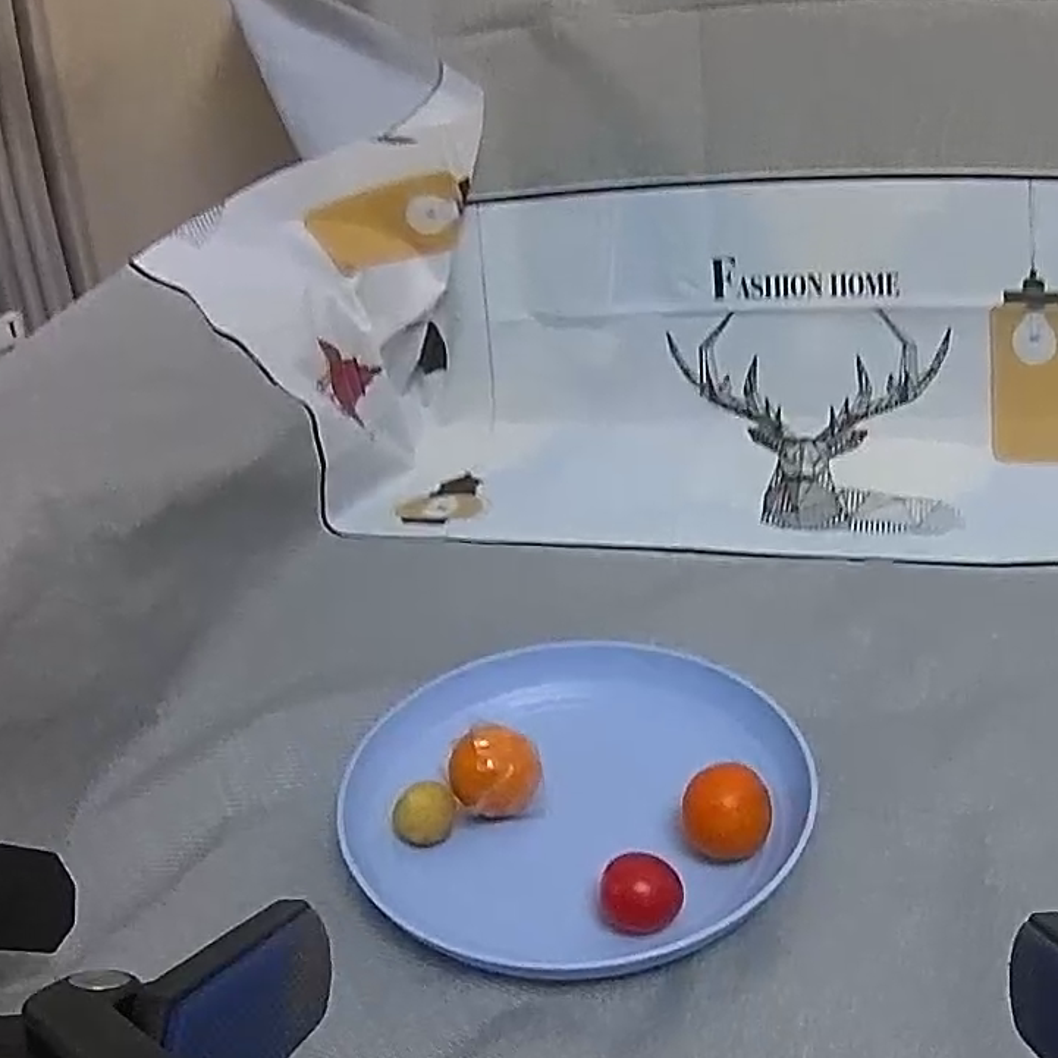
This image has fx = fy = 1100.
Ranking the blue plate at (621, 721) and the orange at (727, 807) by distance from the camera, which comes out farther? the blue plate
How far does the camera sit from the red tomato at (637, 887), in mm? 402 mm
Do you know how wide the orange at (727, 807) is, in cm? 3.6 cm
